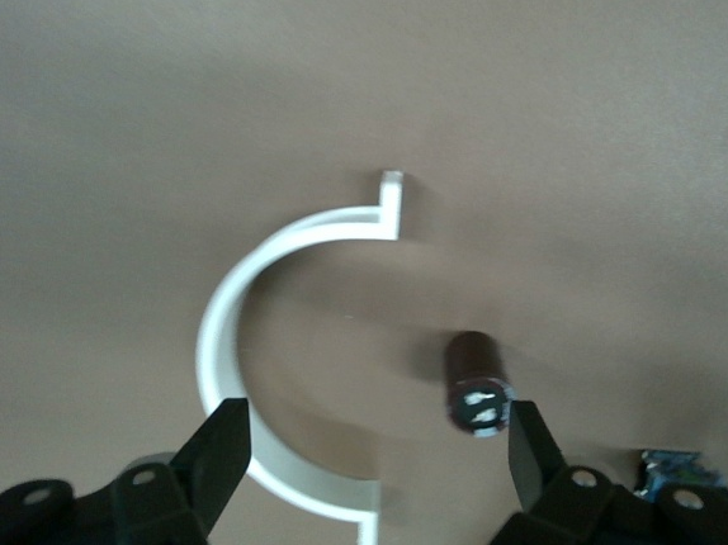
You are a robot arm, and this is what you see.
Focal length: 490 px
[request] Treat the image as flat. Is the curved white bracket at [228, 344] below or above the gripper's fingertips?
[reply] In the image, the curved white bracket at [228, 344] is above the gripper's fingertips.
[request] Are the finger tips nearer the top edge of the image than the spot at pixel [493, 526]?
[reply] Yes.
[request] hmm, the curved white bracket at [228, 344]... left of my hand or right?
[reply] Left, no doubt.
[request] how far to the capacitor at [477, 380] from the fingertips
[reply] Something like 2 inches.
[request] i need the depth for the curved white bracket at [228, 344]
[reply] I'd say 10 inches.
